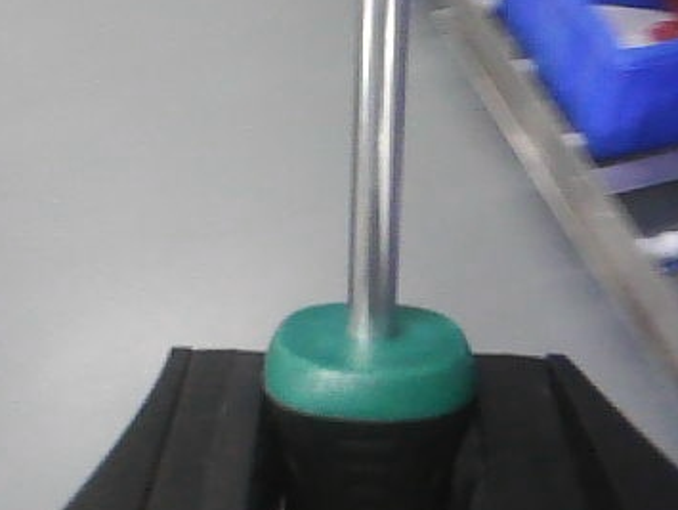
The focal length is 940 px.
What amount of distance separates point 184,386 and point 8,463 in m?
1.251

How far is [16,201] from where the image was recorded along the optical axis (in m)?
1.537

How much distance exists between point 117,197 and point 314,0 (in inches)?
23.36

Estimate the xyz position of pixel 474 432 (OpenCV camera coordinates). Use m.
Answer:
(0.015, 0.019, 0.106)

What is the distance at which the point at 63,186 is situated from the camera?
5.097ft

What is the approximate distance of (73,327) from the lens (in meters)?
1.386

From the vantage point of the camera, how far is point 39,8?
6.078 ft

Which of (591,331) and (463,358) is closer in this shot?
(463,358)

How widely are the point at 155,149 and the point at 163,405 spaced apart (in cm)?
153.1

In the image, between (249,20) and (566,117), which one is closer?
(566,117)

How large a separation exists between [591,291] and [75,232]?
2.581 ft

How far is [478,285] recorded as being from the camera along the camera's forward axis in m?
1.367

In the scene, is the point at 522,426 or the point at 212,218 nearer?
the point at 522,426

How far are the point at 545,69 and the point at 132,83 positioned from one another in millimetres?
859

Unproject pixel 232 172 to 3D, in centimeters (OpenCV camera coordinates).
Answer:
(-17.5, -13.6, 155.8)

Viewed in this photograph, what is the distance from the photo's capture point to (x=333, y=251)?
144.3 centimetres

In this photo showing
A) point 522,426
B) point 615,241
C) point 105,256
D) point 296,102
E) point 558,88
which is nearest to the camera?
point 522,426

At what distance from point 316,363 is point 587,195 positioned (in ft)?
3.219

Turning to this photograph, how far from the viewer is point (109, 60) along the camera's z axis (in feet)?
5.745

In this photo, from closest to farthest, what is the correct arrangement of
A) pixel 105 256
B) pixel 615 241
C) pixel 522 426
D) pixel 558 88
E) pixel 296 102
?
pixel 522 426, pixel 615 241, pixel 558 88, pixel 105 256, pixel 296 102

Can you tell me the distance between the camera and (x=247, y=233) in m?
1.473

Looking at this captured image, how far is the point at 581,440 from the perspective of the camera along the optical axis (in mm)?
99

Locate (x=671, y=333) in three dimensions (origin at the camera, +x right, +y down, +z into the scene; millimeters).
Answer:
(332, 78, 948)
